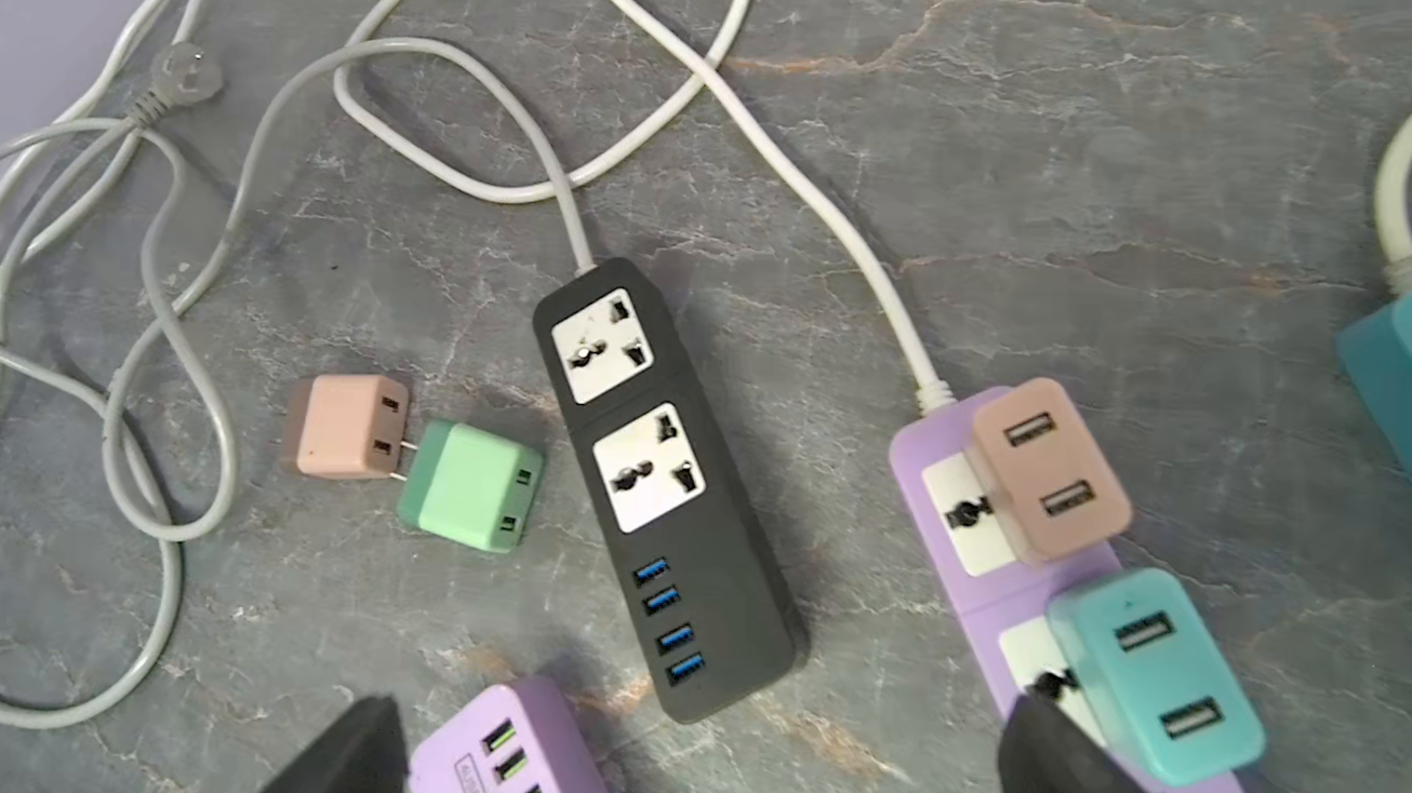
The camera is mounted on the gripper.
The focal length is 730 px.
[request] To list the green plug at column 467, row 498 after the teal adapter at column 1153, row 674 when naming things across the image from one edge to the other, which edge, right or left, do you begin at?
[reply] right
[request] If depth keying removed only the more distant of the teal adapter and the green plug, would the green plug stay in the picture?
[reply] no
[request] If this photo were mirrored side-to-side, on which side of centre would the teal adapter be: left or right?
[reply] left
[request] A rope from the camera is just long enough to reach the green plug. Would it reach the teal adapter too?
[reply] yes
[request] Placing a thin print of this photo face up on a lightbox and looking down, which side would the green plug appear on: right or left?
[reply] left
